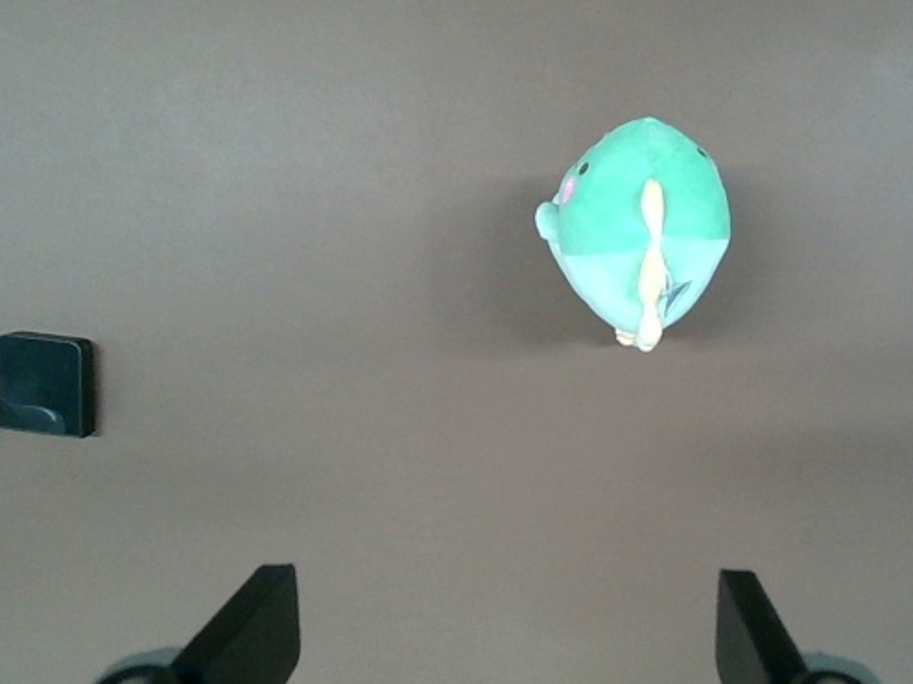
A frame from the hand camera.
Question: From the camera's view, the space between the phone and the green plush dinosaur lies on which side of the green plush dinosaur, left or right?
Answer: left

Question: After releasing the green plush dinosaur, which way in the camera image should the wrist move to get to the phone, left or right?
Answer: left

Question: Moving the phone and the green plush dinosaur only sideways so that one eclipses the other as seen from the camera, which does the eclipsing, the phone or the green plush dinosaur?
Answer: the green plush dinosaur

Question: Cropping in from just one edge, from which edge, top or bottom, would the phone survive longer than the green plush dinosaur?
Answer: top

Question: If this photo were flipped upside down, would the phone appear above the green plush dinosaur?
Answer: yes

